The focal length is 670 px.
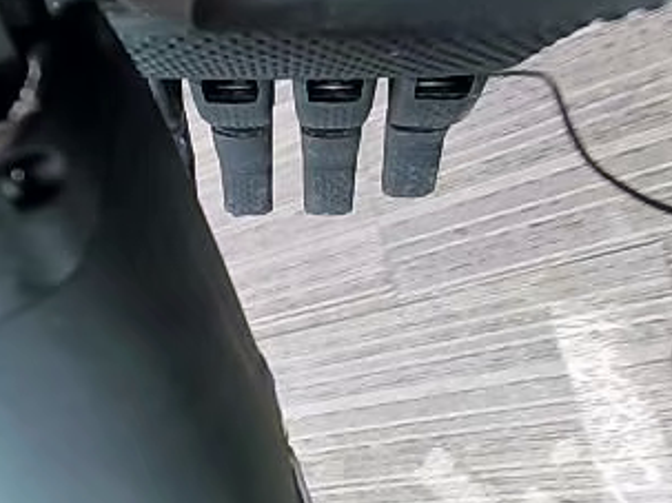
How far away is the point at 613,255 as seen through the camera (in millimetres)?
607

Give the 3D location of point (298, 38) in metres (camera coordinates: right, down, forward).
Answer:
(-0.005, -0.025, 0.078)

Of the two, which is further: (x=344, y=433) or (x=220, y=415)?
(x=344, y=433)

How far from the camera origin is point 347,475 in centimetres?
70.7

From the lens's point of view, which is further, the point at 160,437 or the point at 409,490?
the point at 409,490

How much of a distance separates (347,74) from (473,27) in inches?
1.06

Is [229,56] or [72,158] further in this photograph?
[229,56]

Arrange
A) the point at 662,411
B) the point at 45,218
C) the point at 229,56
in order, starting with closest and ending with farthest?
1. the point at 45,218
2. the point at 229,56
3. the point at 662,411

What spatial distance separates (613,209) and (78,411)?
2.019 ft

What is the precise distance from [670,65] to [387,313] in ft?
1.100

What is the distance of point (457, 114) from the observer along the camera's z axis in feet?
0.435

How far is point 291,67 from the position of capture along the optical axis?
0.296 feet

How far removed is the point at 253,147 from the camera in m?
0.150

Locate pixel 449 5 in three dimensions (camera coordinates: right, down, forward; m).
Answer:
(0.010, -0.022, 0.061)

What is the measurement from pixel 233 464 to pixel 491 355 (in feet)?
1.994

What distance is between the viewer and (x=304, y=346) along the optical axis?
0.736 meters

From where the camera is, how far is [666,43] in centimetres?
59.9

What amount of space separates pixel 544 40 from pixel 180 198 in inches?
1.82

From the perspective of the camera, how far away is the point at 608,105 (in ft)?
2.022

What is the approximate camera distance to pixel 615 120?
613mm

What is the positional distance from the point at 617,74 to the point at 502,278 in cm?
20.5

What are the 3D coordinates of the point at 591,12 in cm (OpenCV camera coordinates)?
(2.4, -2.3, 6.7)

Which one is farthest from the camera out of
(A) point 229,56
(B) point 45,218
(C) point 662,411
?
(C) point 662,411
